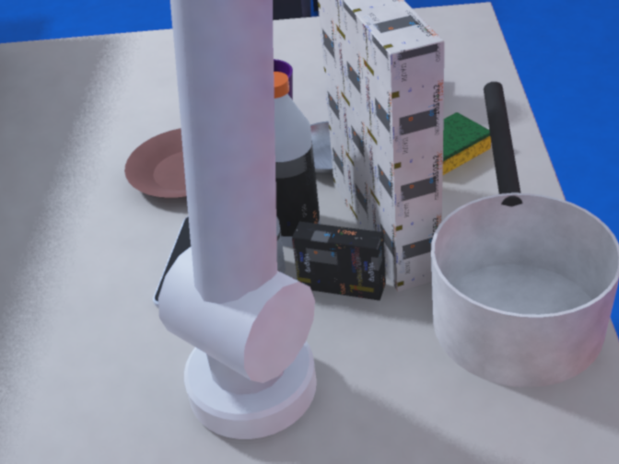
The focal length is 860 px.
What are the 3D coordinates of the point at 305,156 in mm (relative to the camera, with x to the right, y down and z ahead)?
(-4, -79, 896)

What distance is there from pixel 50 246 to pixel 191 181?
1.365 feet

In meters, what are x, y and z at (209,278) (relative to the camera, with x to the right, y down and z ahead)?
(-0.080, 0.037, 0.686)

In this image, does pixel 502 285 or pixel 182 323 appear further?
pixel 502 285

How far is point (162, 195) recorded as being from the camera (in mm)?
1024

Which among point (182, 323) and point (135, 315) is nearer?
point (182, 323)

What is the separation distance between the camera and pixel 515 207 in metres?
0.856

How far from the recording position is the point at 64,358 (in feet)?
2.828

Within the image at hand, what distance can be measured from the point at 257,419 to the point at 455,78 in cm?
64.6

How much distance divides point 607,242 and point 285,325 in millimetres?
317

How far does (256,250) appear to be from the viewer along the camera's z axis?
0.673 metres

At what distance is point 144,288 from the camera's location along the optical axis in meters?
0.931

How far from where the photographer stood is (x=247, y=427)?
75.2 centimetres

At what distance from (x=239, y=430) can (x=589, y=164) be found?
1746 millimetres

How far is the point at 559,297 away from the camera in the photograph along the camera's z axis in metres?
0.860

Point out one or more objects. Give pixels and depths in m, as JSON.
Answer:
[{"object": "pot", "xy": [521, 276], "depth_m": 0.888}, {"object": "box", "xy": [340, 260], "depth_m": 0.862}]

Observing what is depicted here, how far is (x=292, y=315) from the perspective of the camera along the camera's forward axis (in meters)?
0.721
